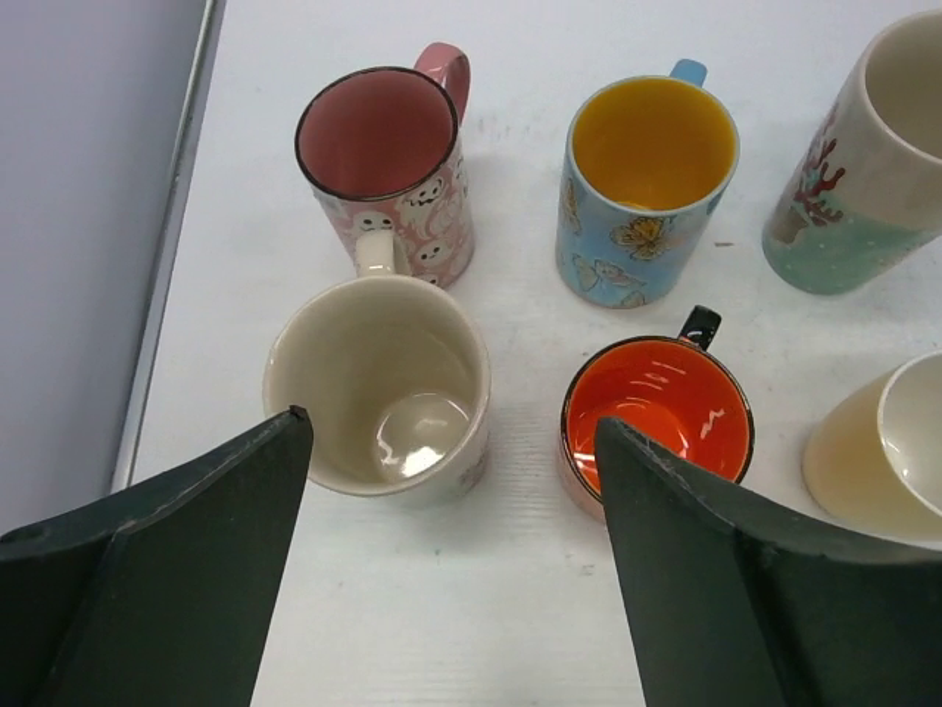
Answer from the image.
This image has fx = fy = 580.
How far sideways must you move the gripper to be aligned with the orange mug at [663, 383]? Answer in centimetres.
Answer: 11cm to the right.
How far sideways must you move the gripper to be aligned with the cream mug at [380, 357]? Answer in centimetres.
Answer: 4cm to the left.
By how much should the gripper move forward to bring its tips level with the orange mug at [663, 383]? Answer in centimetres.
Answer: 11cm.
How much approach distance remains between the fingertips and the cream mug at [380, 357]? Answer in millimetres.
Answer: 102mm.
